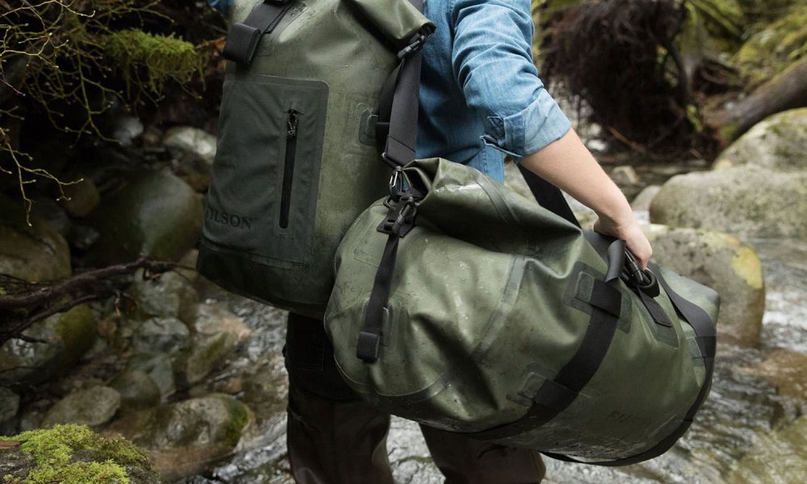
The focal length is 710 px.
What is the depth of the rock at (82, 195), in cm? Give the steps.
Edges: (62, 207), (97, 188)
Real span ≈ 24.8 cm
Span in pixels = √((97 - 62)² + (207 - 188)²) = 40 px
Depth = focal length · real span / span in pixels = 710 · 24.8 / 40 = 440.2 cm
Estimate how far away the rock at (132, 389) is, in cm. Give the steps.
Edges: (113, 388), (159, 388)
Real span ≈ 22.7 cm
Span in pixels = 159 - 113 = 46 px
Depth = focal length · real span / span in pixels = 710 · 22.7 / 46 = 350.4 cm
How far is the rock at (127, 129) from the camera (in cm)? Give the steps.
Edges: (111, 129), (143, 129)
Real span ≈ 21.8 cm
Span in pixels = 143 - 111 = 32 px
Depth = focal length · real span / span in pixels = 710 · 21.8 / 32 = 483.7 cm
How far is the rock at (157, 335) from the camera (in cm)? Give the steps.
Edges: (132, 337), (190, 336)
Real span ≈ 33.0 cm
Span in pixels = √((190 - 132)² + (337 - 336)²) = 58 px
Depth = focal length · real span / span in pixels = 710 · 33.0 / 58 = 404.0 cm
